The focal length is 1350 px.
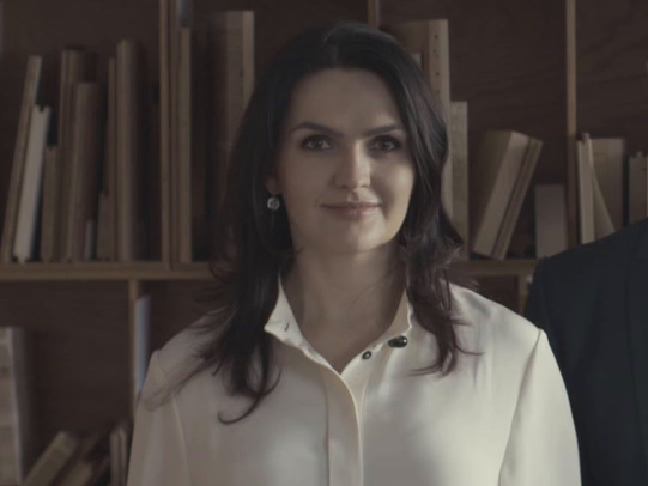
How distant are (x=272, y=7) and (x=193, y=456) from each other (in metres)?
1.54

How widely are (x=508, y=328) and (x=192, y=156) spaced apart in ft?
4.05

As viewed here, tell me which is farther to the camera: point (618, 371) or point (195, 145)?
point (195, 145)

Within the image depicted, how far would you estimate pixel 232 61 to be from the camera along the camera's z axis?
2800 millimetres

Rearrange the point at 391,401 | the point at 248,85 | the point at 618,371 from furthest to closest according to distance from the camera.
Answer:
the point at 248,85 > the point at 618,371 > the point at 391,401

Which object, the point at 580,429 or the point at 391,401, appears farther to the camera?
the point at 580,429

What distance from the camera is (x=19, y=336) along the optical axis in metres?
2.99

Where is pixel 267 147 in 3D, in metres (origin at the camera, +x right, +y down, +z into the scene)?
(-0.07, -0.12, 1.69)

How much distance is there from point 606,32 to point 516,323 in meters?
1.37

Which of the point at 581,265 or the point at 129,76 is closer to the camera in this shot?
the point at 581,265

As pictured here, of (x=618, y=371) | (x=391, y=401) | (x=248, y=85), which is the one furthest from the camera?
(x=248, y=85)

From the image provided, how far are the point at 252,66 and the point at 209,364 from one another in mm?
1242

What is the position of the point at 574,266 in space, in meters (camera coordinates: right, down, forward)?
(0.39, 0.04, 2.08)

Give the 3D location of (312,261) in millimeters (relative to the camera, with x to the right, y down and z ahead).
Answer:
(-13, 23, 1725)

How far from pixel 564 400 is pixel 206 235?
4.11 ft

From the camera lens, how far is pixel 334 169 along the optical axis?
164 cm

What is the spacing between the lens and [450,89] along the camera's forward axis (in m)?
2.88

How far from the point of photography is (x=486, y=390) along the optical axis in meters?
1.64

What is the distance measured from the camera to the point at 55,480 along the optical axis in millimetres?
2905

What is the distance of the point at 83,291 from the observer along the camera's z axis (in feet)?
10.3

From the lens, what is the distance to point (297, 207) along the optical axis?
5.46 feet

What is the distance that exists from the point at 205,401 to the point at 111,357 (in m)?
1.48

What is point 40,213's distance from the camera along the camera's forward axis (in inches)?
114
